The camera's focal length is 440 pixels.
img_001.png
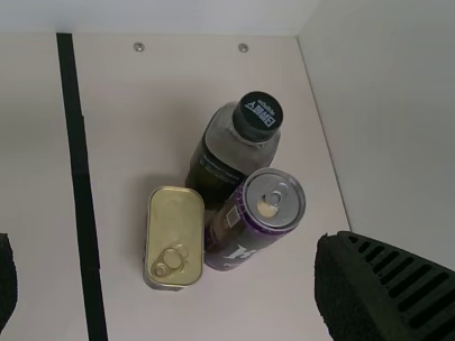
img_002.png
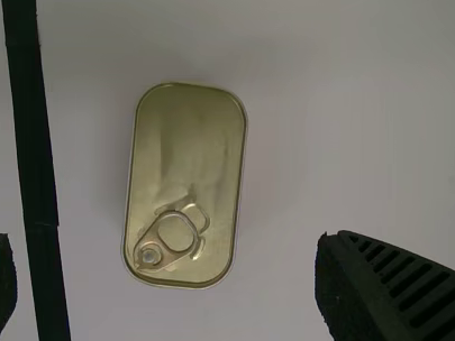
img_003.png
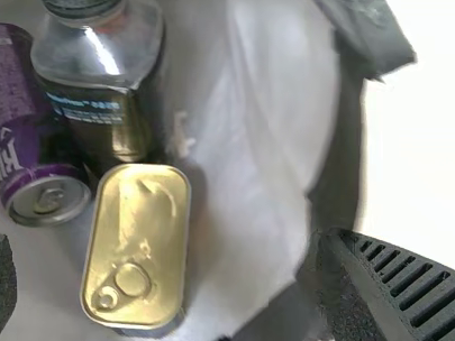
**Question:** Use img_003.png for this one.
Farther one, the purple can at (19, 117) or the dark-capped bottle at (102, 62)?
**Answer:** the purple can

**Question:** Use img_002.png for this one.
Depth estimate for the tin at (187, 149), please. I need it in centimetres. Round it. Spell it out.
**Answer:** twenty-two centimetres

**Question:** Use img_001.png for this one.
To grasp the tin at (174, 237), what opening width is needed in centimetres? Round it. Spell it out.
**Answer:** six centimetres

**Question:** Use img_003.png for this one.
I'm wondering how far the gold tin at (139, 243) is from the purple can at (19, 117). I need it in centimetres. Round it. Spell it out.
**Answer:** twelve centimetres

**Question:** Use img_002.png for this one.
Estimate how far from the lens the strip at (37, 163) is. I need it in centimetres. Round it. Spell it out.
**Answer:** twenty-six centimetres

